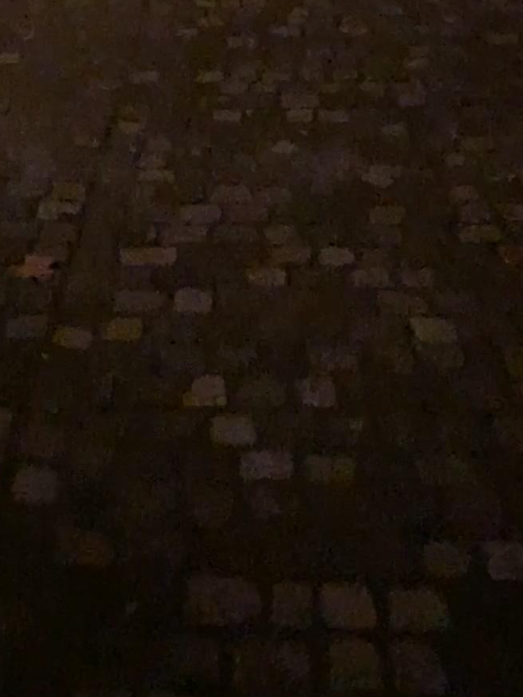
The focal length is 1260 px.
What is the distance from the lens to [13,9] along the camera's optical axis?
404 cm

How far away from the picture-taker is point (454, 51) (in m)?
3.80

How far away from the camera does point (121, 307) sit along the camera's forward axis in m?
2.48

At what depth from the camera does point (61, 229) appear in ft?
9.03

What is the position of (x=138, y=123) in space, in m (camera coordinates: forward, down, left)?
(3.29, -0.60, 0.32)

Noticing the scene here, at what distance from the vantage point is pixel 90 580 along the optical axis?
6.06 ft

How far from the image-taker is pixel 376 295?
99.8 inches

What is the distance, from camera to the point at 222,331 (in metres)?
2.42

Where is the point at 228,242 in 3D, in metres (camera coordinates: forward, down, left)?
(2.72, -0.23, 0.07)

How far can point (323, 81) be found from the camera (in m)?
3.58

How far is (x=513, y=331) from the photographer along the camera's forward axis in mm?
2435
